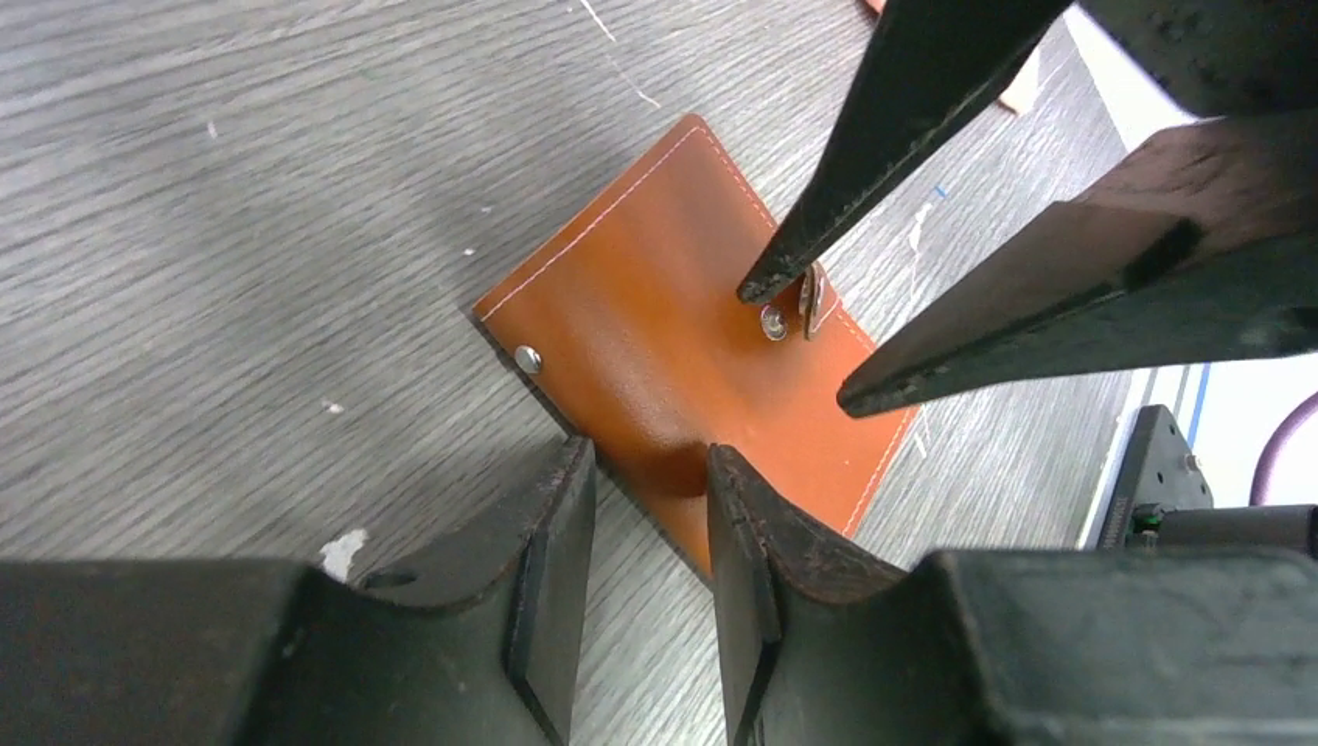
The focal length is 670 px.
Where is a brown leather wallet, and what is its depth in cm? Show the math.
Pixel: (670, 379)
Edges: (583, 212), (857, 524)
Size in pixels = sqrt((857 - 583)^2 + (524 - 212)^2) = 415 px
Real size: about 10.2 cm
Distance from the camera = focal length * real size / size in pixels = 670 * 10.2 / 415 = 16.5 cm
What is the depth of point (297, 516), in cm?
11.8
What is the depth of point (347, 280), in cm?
13.2
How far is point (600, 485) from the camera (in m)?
0.15
